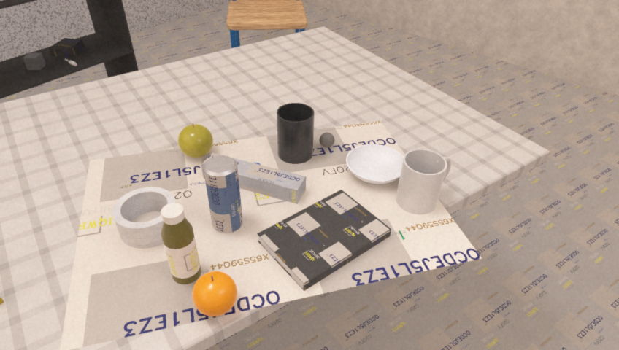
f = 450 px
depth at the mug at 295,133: 88.2 cm.
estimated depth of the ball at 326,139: 95.6 cm.
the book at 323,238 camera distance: 74.7 cm.
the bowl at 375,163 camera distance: 93.1 cm.
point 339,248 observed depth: 73.0 cm.
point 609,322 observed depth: 156.3 cm.
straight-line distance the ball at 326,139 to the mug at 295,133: 9.8 cm.
